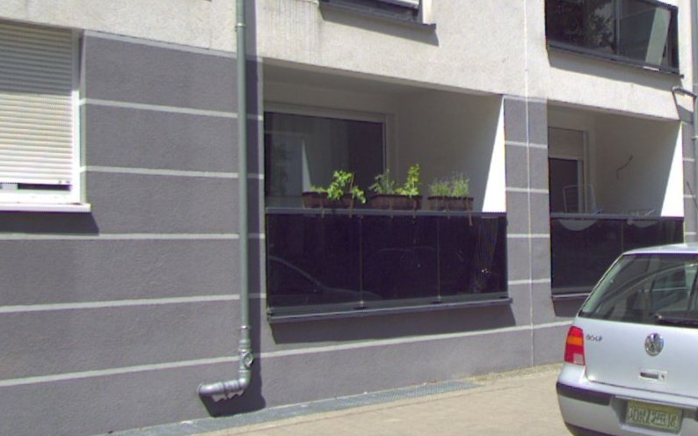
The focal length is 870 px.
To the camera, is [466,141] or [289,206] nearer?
[289,206]

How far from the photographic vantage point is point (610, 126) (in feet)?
42.1

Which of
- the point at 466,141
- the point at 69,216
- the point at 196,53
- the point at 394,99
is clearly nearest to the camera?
the point at 69,216

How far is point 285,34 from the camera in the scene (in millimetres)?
7979

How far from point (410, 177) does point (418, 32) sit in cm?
248

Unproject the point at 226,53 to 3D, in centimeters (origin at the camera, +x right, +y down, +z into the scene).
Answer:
(-103, -135, 758)

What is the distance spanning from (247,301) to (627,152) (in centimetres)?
731

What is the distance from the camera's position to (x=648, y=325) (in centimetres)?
463

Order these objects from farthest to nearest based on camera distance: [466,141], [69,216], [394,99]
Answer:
[394,99] → [466,141] → [69,216]

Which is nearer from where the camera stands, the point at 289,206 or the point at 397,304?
the point at 289,206

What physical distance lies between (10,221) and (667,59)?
909 cm

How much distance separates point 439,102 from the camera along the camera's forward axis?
10560 millimetres

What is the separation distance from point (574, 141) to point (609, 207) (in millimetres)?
1072

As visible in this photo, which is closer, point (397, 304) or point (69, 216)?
point (69, 216)

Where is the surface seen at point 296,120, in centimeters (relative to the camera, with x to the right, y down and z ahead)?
(-72, -134, 1264)

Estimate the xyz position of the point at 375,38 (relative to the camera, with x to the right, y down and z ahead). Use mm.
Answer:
(272, -1700, 8582)

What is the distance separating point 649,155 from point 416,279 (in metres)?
5.24

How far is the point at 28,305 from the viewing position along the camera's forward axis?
258 inches

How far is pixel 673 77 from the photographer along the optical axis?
11.7 metres

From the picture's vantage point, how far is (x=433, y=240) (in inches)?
355

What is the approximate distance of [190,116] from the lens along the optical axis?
7.37m

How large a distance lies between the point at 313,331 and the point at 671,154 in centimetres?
658

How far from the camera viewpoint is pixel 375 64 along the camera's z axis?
855cm
